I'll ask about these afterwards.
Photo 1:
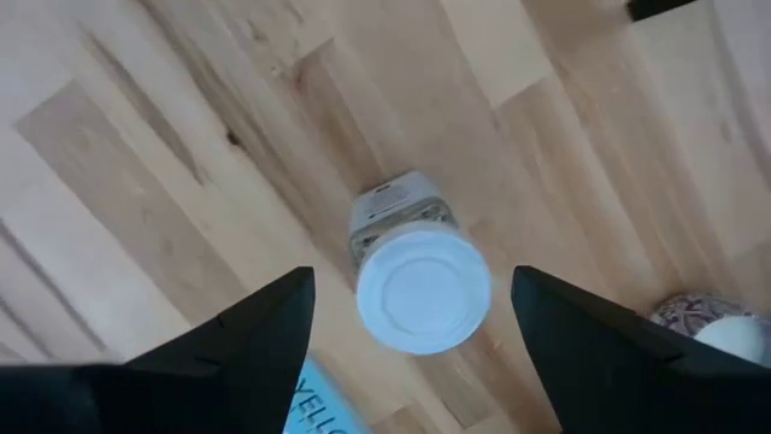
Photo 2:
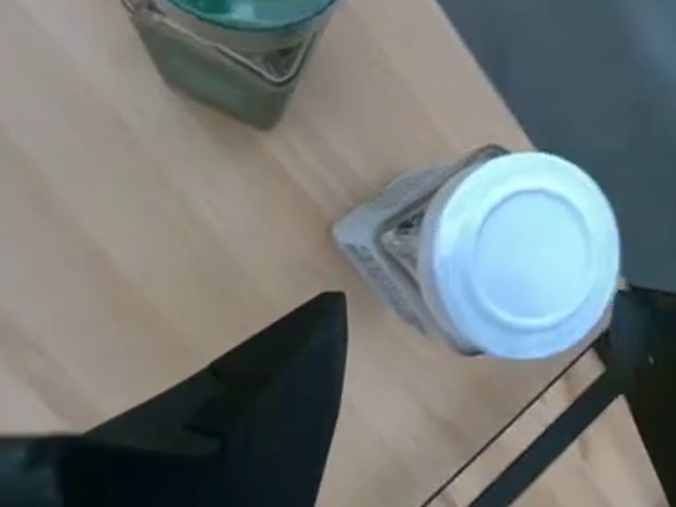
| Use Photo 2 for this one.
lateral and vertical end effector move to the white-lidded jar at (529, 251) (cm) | right 1, up 1 |
